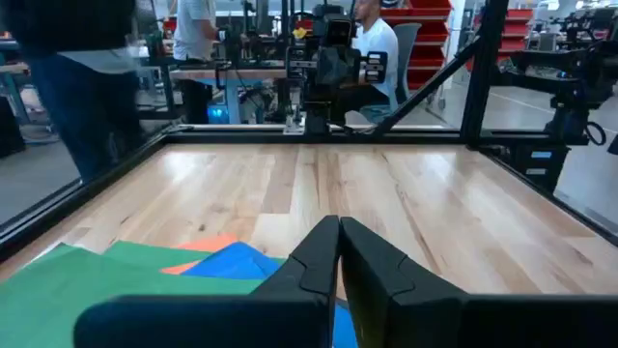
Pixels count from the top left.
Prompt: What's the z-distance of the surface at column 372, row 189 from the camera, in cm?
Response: That's 51.6 centimetres.

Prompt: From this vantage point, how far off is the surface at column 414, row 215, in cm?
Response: Looks like 43.9 centimetres.

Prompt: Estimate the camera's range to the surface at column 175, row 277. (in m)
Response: It's 0.316 metres away.

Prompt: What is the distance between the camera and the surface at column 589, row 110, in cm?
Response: 68.4 centimetres.

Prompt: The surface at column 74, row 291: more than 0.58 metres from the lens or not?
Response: no

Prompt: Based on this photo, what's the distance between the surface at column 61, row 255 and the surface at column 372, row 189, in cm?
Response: Somewhere around 42.1 centimetres.

